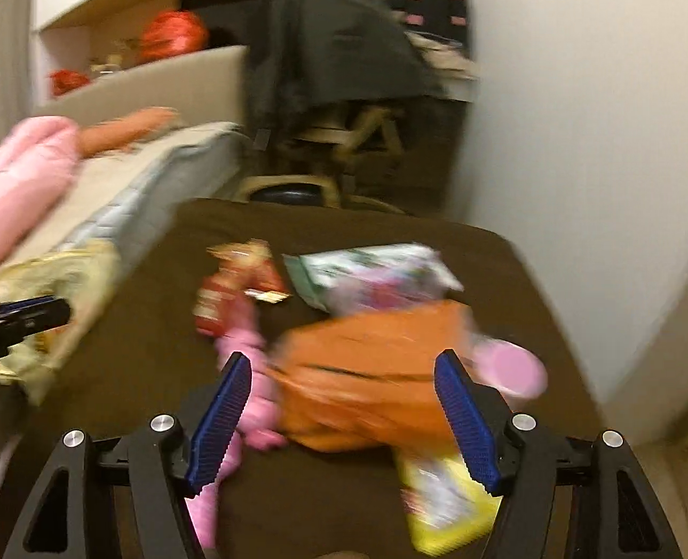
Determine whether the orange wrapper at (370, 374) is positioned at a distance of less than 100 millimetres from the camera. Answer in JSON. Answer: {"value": false}
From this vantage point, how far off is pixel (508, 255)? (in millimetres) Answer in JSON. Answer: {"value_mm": 457}
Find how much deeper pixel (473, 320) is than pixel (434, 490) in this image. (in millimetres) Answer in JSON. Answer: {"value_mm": 158}
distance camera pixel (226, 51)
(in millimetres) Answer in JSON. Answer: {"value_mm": 1032}
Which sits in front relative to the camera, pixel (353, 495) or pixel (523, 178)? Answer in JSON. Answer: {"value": "pixel (353, 495)"}
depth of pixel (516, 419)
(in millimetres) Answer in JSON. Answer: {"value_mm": 71}
